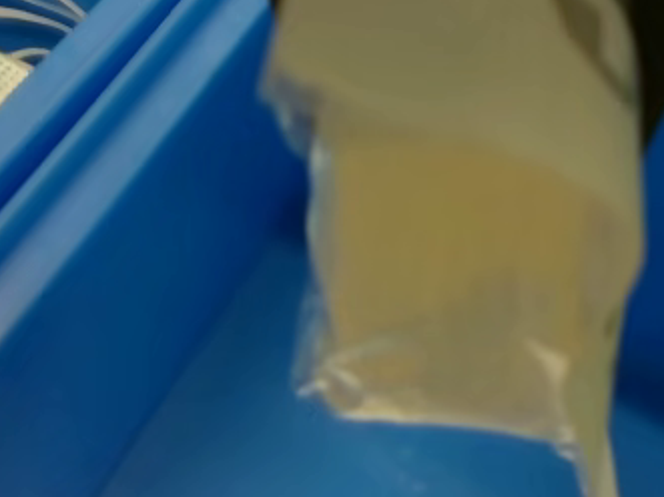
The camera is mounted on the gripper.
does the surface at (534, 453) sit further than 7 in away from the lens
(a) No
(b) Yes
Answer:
b
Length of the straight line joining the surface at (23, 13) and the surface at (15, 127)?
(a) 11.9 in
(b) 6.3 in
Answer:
b
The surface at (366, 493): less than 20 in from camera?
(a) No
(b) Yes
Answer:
b
